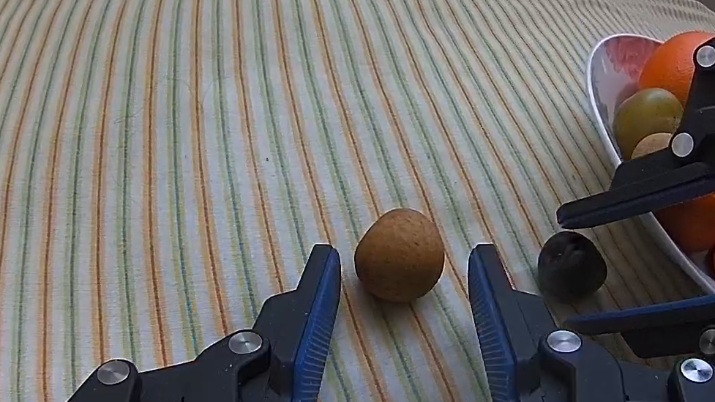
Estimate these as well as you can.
How broad is the brown round fruit? Use millimetres. Number only. -> 24
How far into the scene is the striped cloth, counting from the camera? Use millimetres. Number only. -> 146
